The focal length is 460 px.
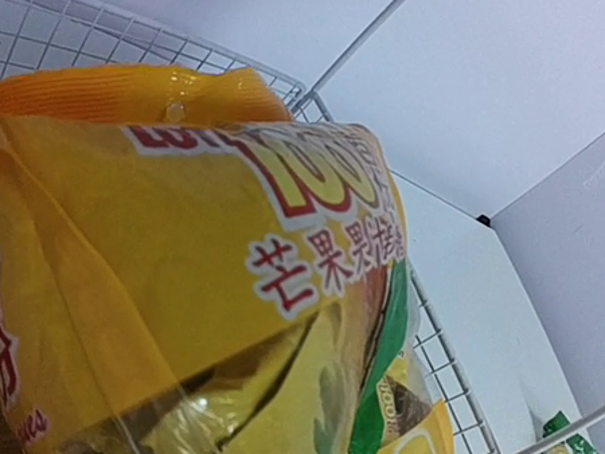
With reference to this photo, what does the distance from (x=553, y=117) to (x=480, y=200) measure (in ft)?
0.58

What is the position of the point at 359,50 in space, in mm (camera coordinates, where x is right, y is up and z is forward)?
(52, 159, 390)

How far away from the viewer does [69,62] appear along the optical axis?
0.787ft

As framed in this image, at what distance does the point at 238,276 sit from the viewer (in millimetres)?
56

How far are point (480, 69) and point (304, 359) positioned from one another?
0.47m

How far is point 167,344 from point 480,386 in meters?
0.36

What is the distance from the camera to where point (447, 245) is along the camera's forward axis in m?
0.48

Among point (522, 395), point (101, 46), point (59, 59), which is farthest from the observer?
point (522, 395)

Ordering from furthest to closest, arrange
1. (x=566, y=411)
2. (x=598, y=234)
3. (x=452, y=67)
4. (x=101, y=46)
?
(x=598, y=234) → (x=566, y=411) → (x=452, y=67) → (x=101, y=46)

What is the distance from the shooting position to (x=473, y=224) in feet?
1.99

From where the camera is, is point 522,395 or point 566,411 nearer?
point 522,395

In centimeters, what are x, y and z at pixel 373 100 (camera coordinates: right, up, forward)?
(7.1, 12.7, 44.3)

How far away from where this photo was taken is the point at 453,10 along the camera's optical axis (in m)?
0.37

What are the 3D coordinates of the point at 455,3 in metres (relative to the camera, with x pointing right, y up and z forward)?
(0.139, 0.204, 0.368)

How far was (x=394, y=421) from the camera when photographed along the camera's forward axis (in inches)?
4.31

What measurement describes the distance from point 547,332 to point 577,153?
0.28 m

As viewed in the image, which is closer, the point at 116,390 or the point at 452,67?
the point at 116,390

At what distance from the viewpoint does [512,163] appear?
59.9cm

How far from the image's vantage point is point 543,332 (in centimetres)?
56.9

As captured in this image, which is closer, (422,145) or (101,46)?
(101,46)

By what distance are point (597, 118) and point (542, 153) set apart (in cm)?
10.5

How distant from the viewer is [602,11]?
40.2cm
